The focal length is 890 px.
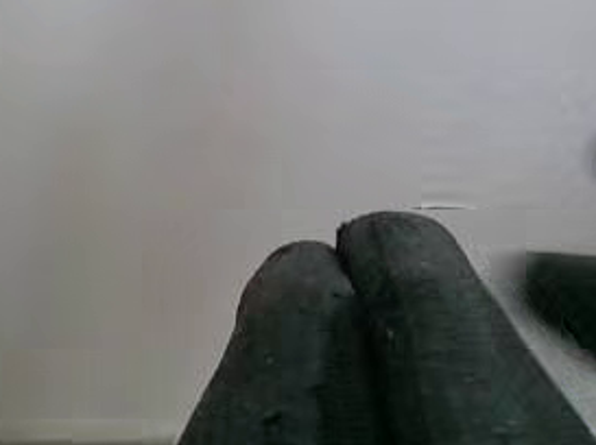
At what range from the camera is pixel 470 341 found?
0.072m

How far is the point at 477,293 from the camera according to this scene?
3.18 inches

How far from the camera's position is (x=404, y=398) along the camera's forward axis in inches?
2.65

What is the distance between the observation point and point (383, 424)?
6.8cm

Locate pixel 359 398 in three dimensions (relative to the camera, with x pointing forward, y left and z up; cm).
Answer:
(6.9, -0.5, -1.3)

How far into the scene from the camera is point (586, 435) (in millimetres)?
68

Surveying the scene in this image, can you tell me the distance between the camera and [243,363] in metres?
0.076

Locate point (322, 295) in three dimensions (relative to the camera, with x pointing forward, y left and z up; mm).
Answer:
(81, -2, -7)

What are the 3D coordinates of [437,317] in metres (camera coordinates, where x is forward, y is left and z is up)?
(0.074, -0.012, -0.008)

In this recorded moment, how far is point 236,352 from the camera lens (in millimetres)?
80

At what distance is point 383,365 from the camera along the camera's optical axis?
0.235 feet

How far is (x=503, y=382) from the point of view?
68mm
